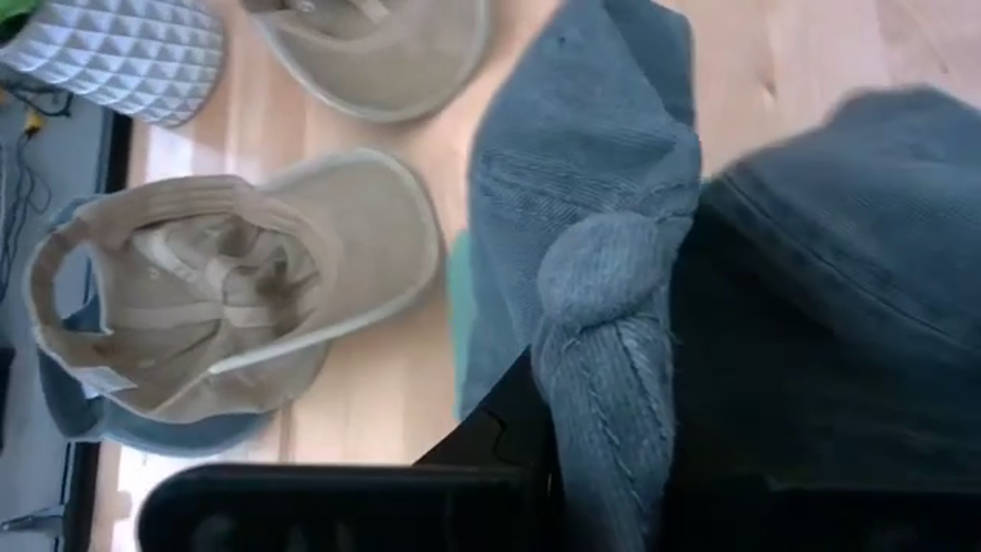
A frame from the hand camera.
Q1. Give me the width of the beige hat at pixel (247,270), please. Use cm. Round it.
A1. 26 cm

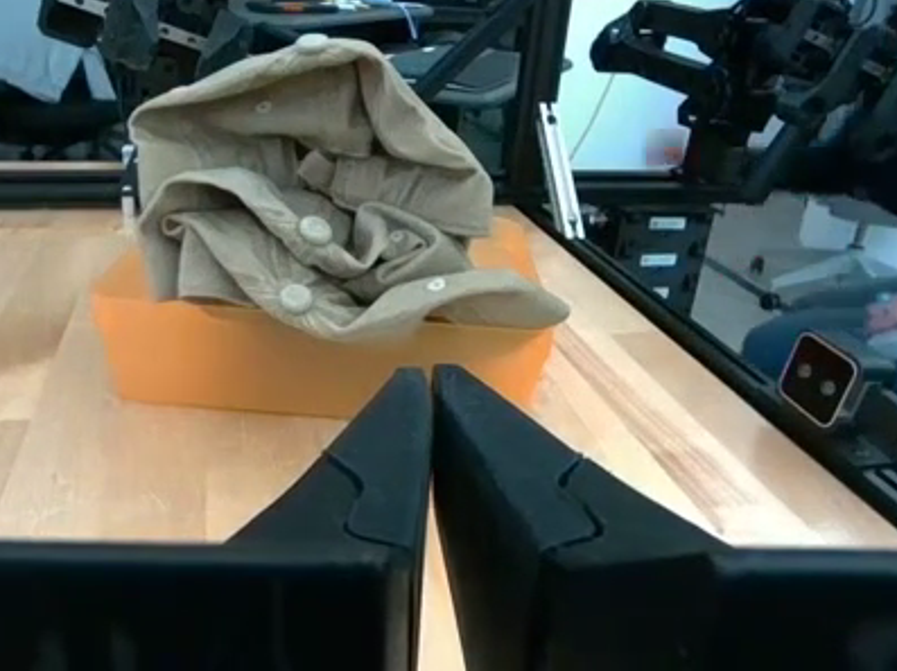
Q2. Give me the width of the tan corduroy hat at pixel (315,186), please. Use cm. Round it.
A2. 18 cm

